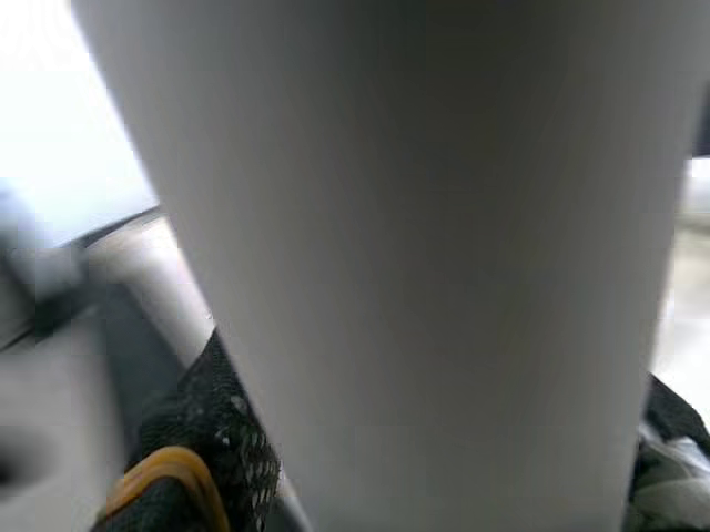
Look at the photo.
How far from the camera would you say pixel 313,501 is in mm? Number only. 65
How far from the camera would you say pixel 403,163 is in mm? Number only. 42
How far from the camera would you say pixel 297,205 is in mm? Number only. 45
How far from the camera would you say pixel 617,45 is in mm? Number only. 38
